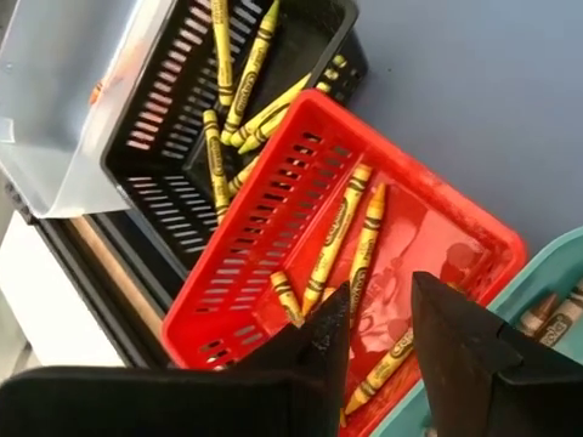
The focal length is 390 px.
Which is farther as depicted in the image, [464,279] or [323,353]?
[464,279]

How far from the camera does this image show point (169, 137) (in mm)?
269

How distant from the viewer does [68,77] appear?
34.3 centimetres

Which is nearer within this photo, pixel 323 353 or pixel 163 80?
pixel 323 353

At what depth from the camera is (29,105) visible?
1.112 feet

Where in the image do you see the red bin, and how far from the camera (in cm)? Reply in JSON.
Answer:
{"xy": [428, 219], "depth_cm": 18.8}

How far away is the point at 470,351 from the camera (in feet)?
0.203

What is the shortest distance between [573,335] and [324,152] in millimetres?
137

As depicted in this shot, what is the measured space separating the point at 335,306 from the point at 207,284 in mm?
142

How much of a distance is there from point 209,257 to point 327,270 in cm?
6.2

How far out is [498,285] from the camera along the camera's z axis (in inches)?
4.71

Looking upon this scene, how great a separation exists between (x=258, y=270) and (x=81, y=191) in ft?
0.442

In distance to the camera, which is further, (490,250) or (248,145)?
(248,145)

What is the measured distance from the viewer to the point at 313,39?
23.0cm

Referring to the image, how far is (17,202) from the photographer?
15.45 inches

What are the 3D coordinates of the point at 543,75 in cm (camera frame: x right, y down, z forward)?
(11.2, -6.3, 16.3)

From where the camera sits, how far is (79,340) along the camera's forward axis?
365mm

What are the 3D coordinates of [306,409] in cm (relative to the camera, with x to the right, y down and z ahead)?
(0.1, 1.8, 3.6)
